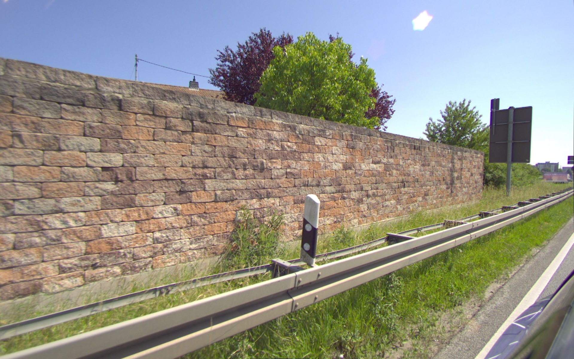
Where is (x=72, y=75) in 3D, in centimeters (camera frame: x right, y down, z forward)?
(-214, -98, 302)

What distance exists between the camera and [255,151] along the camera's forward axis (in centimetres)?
465

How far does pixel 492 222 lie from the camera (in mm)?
5806

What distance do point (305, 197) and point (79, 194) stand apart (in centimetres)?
350

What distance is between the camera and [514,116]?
16.1 m

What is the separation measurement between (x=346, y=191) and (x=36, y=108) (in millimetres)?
5184

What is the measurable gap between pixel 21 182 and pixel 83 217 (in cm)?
61

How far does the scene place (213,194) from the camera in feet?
13.7

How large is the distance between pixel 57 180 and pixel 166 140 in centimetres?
118

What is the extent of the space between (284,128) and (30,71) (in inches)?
130

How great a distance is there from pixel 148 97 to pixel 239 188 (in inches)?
67.4

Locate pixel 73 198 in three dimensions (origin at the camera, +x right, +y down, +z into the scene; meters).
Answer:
(-2.16, 0.22, 3.05)

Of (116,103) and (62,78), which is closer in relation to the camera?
(62,78)

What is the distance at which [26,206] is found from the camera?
9.21 ft

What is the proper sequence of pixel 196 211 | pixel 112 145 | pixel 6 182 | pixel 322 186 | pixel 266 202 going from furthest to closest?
pixel 322 186
pixel 266 202
pixel 196 211
pixel 112 145
pixel 6 182

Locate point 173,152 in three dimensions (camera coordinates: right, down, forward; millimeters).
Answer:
(-1388, -283, 3753)

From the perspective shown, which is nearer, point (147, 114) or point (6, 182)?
point (6, 182)

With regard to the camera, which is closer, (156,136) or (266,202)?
(156,136)

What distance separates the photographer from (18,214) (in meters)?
2.79

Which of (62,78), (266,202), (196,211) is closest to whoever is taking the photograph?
(62,78)

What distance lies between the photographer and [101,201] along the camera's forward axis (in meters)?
3.24

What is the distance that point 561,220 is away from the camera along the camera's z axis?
31.0 ft

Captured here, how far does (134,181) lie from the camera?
3443mm
